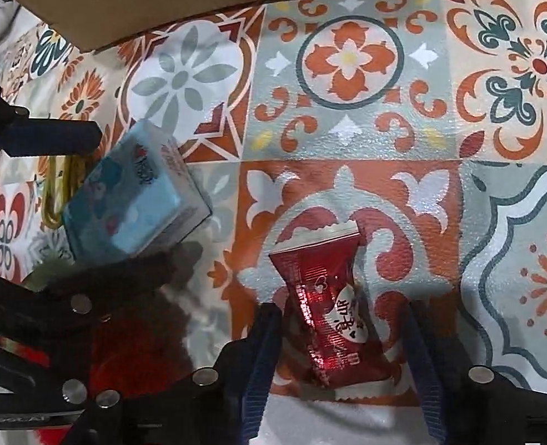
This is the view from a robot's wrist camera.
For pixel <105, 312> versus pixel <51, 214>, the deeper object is pixel <51, 214>.
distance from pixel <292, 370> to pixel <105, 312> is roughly 3.0 in
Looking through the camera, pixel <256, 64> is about 6.1 in away.
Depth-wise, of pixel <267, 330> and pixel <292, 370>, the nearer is pixel <267, 330>.
